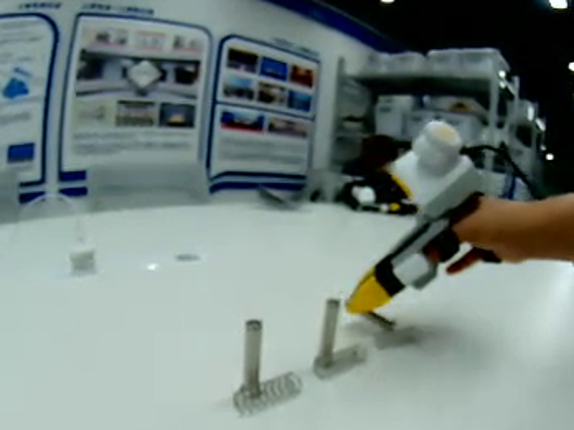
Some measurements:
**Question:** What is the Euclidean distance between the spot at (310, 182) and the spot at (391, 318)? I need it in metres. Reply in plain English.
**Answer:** The actual distance between the spot at (310, 182) and the spot at (391, 318) is close to 2.40m.

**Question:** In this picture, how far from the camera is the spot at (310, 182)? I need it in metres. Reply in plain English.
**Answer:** From where the picture was taken, the spot at (310, 182) is about 2.75m away.

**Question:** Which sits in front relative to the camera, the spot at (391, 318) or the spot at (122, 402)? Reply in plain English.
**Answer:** Comparing how far the spot at (391, 318) and the spot at (122, 402) are from the camera, the nearer is the spot at (122, 402).

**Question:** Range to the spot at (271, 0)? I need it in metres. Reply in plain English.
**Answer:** The z-distance from the camera to the spot at (271, 0) is 2.38m.

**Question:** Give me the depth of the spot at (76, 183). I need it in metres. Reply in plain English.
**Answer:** From the viewpoint of this photo, the spot at (76, 183) is 1.82m away.

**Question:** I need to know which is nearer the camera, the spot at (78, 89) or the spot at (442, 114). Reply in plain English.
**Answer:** Of the spot at (78, 89) and the spot at (442, 114), the one in front from the camera's view is the spot at (78, 89).

